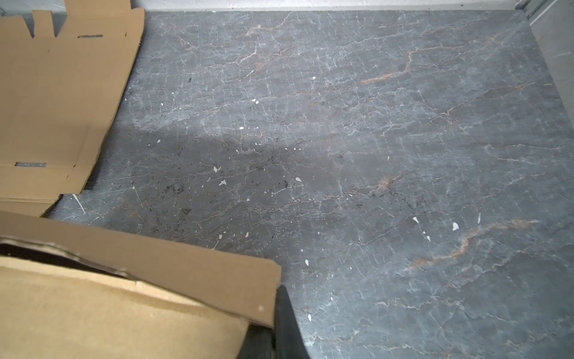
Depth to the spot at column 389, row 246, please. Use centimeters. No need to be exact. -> 26
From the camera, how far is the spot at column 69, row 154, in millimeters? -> 333
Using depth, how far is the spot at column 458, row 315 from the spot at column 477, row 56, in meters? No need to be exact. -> 0.38
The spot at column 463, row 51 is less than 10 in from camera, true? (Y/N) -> N
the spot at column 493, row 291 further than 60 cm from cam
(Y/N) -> N
